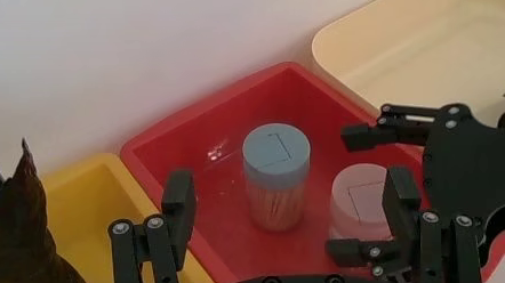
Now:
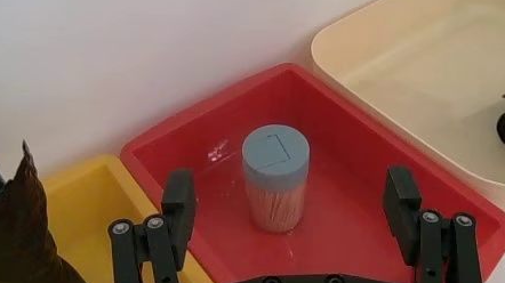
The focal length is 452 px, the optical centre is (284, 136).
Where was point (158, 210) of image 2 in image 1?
[158, 209]
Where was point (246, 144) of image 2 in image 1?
[246, 143]
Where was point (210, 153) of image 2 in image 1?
[210, 152]
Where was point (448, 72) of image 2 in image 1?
[449, 71]
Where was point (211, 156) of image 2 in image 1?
[211, 155]
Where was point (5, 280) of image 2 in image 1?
[4, 278]
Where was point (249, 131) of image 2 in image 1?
[249, 130]
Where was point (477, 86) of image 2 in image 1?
[477, 85]
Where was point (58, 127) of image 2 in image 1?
[58, 125]
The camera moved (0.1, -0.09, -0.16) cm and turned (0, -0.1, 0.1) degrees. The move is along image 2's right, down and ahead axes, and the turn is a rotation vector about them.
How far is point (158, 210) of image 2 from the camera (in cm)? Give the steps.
Match in image 1: (158, 209)
Lens distortion: small
Without the rotation = (158, 209) rotated by (0, 0.1, -0.1) degrees = (159, 209)
Disparity in x = 159 − 158 = 1 px, too small to triangulate
Depth ≈ 31.8 cm
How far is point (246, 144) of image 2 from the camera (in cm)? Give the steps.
Match in image 1: (246, 143)
Lens distortion: small
Without the rotation = (246, 143) rotated by (0, 0.1, -0.1) degrees = (247, 143)
Disparity in x = 247 − 246 = 1 px, too small to triangulate
Depth ≈ 33.9 cm
